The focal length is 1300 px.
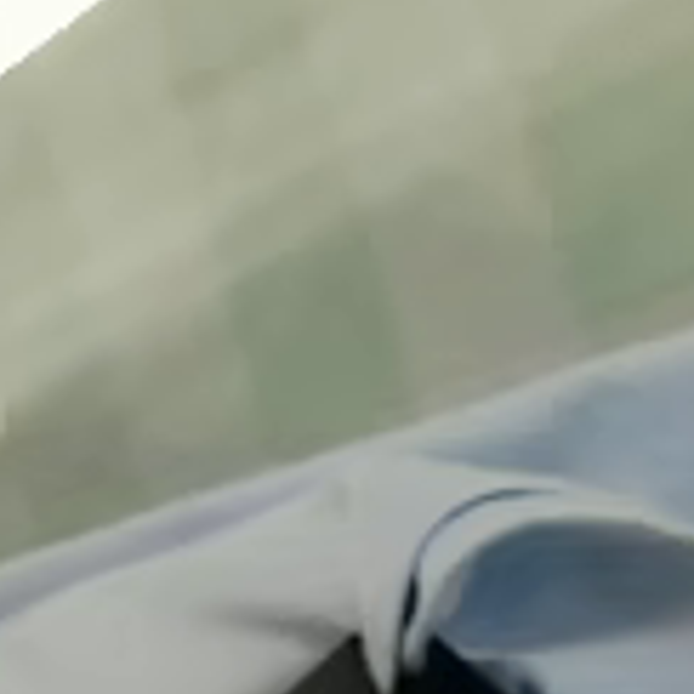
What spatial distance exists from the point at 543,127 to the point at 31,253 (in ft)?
0.460

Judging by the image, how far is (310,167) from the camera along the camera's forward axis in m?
0.273

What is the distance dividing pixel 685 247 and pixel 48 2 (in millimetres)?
172

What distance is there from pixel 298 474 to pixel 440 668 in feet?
0.339

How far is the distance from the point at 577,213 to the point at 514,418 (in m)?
0.039

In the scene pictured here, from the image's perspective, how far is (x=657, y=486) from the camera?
222 mm

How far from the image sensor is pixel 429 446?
0.829 feet

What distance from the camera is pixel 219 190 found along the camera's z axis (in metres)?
0.287

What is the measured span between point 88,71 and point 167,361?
7.2cm

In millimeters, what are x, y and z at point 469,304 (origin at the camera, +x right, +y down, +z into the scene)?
(23, -8, 250)

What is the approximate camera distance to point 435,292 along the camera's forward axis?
255 millimetres

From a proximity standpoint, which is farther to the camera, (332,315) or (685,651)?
(332,315)

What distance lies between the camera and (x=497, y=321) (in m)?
0.247

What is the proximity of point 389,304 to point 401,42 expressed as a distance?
0.052m

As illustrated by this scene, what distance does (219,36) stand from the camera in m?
0.288

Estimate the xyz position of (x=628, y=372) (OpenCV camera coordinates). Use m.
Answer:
(0.050, 0.005, 0.229)

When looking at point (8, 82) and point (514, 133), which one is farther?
point (8, 82)

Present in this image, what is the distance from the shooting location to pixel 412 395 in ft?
0.844

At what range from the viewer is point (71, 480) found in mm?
313

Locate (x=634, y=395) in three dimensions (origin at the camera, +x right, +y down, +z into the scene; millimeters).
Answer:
(50, 8, 227)
